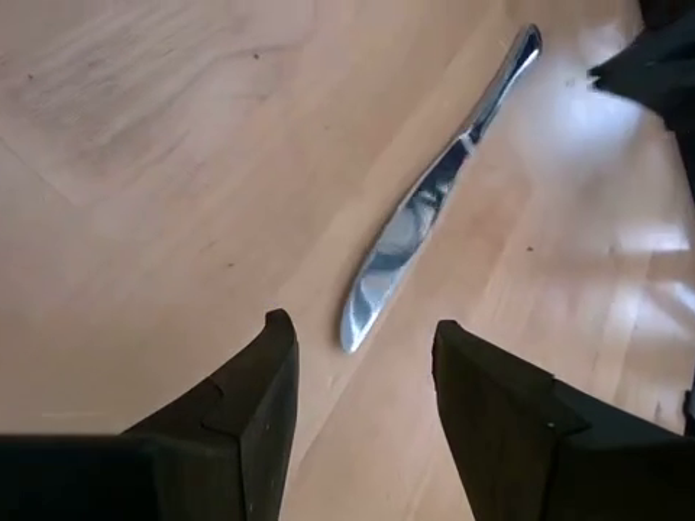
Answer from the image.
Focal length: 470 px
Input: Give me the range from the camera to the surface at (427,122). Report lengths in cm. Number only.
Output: 21.1
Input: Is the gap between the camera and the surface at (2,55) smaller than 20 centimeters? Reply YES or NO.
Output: YES
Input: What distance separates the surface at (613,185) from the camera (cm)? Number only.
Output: 36.5
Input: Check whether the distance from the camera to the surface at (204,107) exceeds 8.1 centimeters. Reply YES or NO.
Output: YES
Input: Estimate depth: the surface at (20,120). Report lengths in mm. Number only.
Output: 106
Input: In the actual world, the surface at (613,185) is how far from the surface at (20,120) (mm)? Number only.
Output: 381
